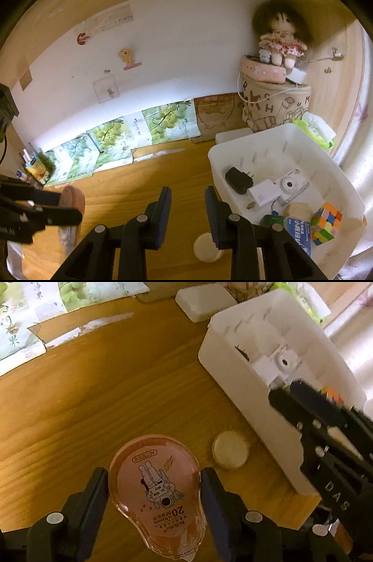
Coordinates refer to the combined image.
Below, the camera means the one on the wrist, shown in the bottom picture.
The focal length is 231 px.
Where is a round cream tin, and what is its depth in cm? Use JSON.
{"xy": [231, 450], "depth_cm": 30.0}
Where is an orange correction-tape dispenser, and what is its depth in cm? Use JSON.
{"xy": [158, 496], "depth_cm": 10.7}
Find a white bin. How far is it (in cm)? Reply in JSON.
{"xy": [242, 388], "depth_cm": 29.4}
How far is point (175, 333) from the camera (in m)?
0.365
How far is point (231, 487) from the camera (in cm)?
29.5
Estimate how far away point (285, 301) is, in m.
0.360
